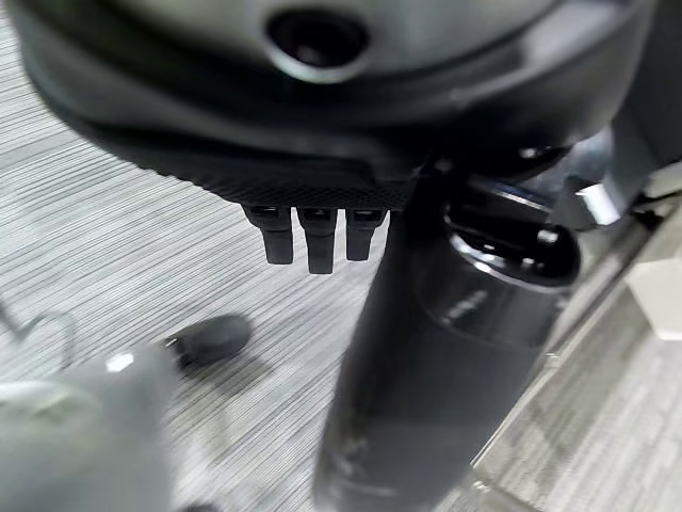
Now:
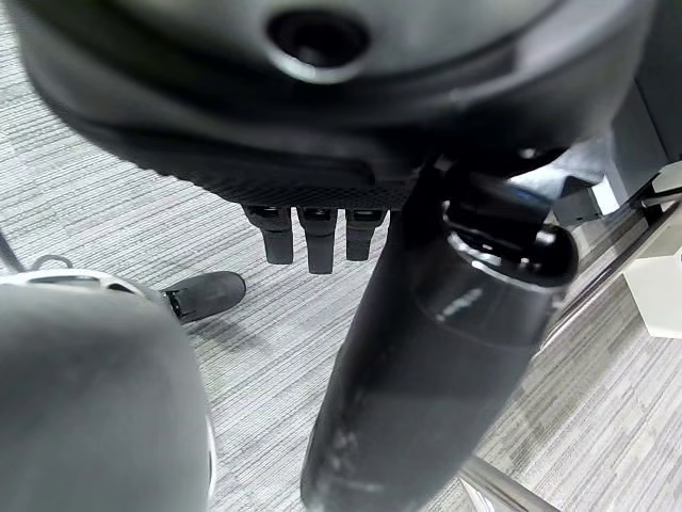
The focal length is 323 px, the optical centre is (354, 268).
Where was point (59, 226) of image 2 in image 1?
[65, 283]
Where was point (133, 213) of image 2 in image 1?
[141, 262]
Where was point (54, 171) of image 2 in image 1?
[61, 227]
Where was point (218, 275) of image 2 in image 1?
[225, 318]
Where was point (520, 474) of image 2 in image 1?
[547, 498]
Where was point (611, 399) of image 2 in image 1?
[630, 409]
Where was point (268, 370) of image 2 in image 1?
[278, 414]
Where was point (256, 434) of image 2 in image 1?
[270, 484]
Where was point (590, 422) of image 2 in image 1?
[612, 436]
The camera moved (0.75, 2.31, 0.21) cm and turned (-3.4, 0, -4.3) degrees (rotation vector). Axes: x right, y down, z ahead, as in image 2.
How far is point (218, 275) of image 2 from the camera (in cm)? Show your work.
Same point in image 1: (225, 318)
Lens distortion: small
With the camera's turn undone = (225, 318) rotated by (3.4, 0, 4.3) degrees = (223, 289)
Disparity in y = 289 - 275 = 14 px
Pixels from centre = 289 - 268 = 21 px
Depth = (focal length · move down - pixels from centre · move ahead) / disparity = (323 · 2.31 - 21 · 0.21) / 14 = (746.13 - 4.41) / 14 = 741.72 / 14 = 53.0 cm
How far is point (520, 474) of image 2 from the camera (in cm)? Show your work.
Same point in image 1: (547, 498)
Lens distortion: small
With the camera's turn undone = (547, 498) rotated by (3.4, 0, 4.3) degrees = (523, 483)
Disparity in y = 483 - 474 = 9 px, too small to triangulate
Estimated depth ≈ 74.7 cm
